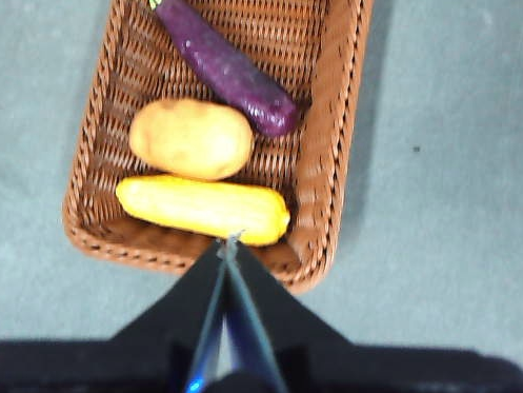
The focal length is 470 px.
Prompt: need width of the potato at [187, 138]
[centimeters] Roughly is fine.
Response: That'd be about 5 cm.

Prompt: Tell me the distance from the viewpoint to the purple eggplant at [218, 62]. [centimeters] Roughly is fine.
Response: Around 36 cm.

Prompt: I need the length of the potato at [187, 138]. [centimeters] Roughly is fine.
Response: Roughly 9 cm at its longest.

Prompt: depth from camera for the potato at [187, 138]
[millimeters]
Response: It's about 329 mm away.

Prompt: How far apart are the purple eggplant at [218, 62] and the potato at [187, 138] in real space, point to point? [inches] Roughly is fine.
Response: I'd say 3 in.

